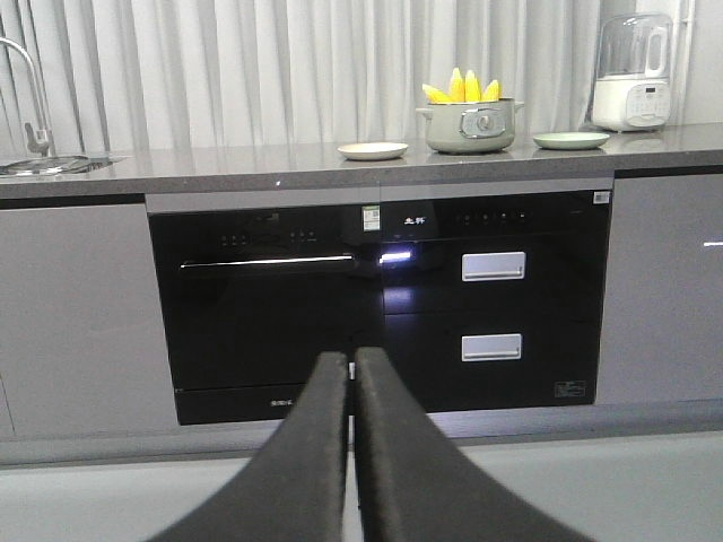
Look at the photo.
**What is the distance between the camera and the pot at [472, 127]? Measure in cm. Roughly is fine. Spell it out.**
one hundred forty-five centimetres

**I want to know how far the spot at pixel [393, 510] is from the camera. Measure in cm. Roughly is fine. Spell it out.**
six centimetres

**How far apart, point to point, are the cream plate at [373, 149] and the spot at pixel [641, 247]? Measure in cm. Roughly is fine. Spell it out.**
seventy-six centimetres

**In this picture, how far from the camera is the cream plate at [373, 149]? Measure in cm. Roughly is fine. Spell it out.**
one hundred sixty centimetres

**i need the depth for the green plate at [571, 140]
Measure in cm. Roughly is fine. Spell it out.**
one hundred forty-seven centimetres

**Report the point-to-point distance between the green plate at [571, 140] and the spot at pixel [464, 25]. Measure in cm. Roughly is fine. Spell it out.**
sixty-seven centimetres

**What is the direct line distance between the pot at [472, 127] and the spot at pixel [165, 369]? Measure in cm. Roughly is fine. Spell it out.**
one hundred four centimetres

